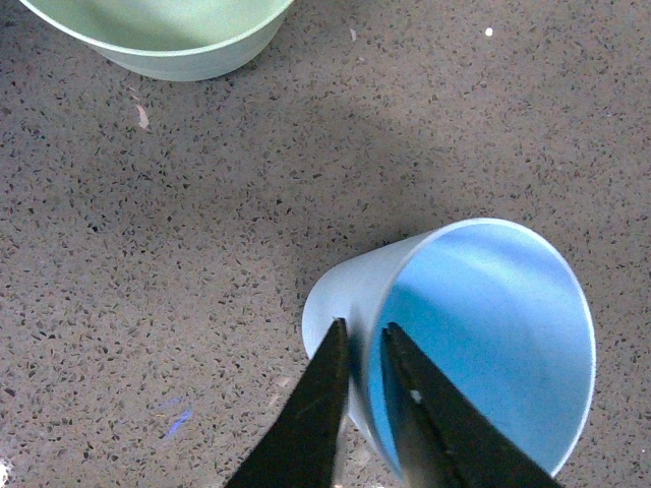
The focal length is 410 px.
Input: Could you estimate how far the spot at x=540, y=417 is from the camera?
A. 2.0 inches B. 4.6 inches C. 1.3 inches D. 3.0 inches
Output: B
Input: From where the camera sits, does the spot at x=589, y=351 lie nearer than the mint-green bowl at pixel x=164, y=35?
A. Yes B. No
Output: A
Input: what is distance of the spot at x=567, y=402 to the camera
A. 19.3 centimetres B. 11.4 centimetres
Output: B
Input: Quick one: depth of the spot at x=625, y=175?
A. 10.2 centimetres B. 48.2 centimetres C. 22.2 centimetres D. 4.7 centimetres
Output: C
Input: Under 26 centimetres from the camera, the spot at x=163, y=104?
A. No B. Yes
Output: B
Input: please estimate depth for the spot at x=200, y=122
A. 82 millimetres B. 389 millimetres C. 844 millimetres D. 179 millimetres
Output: D
